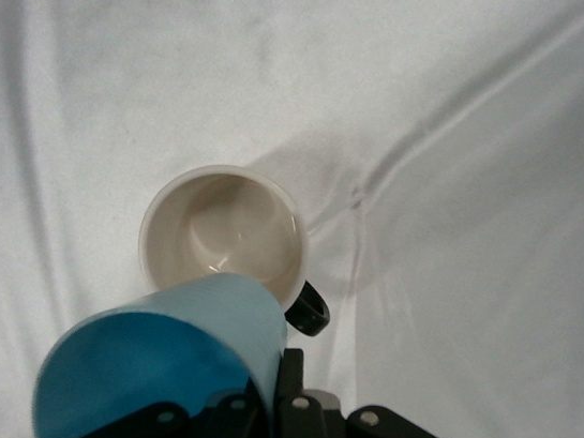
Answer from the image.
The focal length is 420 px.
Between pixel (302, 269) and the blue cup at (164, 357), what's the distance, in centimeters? 8 cm or so.
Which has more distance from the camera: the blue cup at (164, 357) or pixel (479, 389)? That's pixel (479, 389).
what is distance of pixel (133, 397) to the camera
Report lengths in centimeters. Roughly 18 cm from the viewpoint.
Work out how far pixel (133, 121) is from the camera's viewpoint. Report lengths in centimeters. Estimated at 31 cm.
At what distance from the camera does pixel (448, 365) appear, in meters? Maybe 0.32 m.
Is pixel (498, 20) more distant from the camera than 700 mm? no
